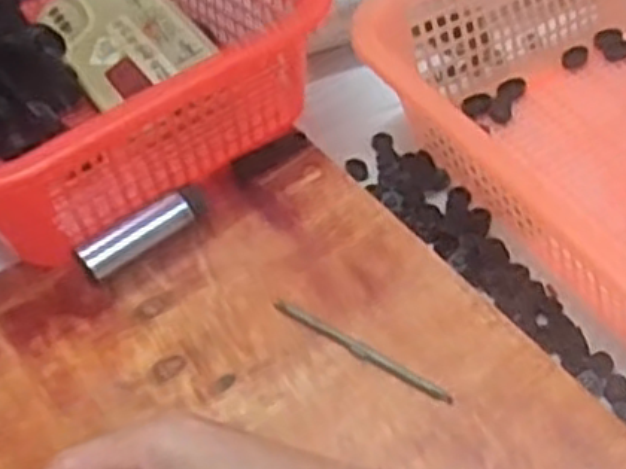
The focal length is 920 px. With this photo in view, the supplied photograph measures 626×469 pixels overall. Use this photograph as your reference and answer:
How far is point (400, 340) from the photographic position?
1.624ft

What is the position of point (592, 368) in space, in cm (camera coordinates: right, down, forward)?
(14.9, 7.1, 47.4)

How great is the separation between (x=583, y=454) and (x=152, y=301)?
24.9cm

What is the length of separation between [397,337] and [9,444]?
0.641 ft

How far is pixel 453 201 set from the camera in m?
0.57

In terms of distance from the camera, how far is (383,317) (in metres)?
0.51

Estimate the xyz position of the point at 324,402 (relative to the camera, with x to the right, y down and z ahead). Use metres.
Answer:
(0.007, 0.086, 0.478)

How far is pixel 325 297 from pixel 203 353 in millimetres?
71

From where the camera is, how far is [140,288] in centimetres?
54.2

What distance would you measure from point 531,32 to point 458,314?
9.27 inches

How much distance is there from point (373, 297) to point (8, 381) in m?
0.19

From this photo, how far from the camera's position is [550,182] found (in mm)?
566

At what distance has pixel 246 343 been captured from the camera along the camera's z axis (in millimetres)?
509

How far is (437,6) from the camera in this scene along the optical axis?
0.59 metres

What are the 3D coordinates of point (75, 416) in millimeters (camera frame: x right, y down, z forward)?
(-114, 92, 491)

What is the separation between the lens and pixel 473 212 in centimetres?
55.9

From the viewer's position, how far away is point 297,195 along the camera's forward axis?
573 millimetres
